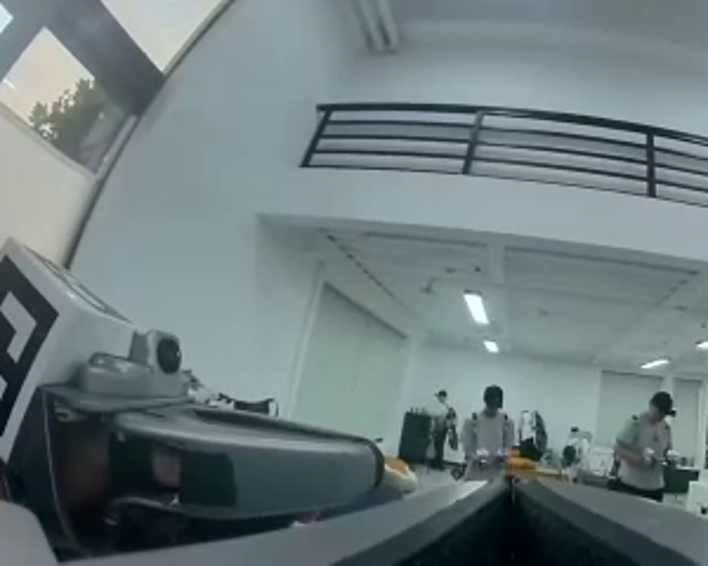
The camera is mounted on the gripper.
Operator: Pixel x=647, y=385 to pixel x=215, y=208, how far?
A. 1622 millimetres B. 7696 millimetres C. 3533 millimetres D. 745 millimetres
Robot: B
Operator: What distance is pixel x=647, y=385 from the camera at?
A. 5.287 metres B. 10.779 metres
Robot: A
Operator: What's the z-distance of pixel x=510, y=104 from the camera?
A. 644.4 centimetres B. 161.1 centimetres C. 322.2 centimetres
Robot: C
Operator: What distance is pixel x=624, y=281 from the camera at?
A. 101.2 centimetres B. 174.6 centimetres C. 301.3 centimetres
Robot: C
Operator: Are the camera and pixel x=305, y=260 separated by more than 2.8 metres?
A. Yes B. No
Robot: A
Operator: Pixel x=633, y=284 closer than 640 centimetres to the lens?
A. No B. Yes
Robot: B
